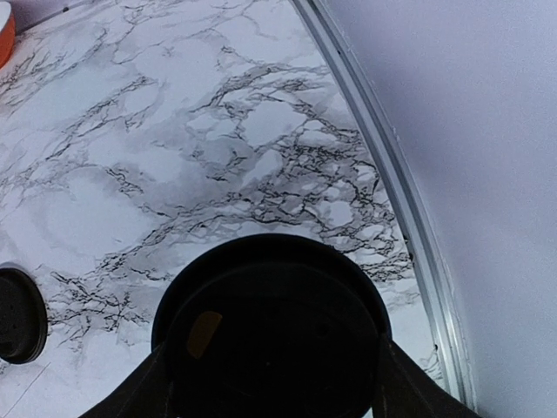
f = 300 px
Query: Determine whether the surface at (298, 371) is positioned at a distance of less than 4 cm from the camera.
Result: No
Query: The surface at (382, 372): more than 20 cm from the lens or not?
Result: No
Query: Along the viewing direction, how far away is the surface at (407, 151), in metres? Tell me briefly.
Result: The camera is separated from the surface at (407, 151) by 0.29 m.
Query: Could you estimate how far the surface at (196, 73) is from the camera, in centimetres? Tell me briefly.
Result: Relative to the camera, the surface at (196, 73) sits at a depth of 26 cm.
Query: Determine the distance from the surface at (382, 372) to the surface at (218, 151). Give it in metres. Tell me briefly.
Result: Measured in 3D, the distance from the surface at (382, 372) to the surface at (218, 151) is 0.21 m.
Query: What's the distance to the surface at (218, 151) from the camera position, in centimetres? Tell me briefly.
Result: The surface at (218, 151) has a depth from the camera of 25 cm.
